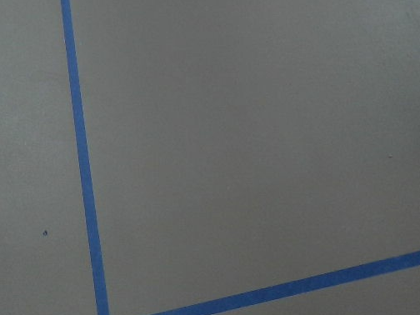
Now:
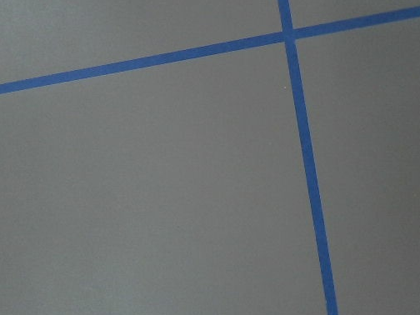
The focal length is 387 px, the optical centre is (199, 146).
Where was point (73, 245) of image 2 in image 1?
out of view
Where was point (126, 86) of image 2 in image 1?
out of view
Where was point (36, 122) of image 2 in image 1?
out of view
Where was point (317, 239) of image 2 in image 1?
out of view
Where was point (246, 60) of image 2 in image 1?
out of view
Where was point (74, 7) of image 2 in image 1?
out of view
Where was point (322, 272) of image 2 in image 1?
out of view
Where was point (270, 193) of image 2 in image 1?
out of view
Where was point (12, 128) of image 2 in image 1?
out of view
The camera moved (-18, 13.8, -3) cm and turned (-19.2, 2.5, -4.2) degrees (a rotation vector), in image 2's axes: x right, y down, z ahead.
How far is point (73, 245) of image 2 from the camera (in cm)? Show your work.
Same point in image 1: out of view, so can't triangulate
Depth ≈ 39.7 cm
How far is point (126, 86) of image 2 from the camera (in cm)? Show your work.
Same point in image 1: out of view, so can't triangulate
Depth ≈ 38.9 cm
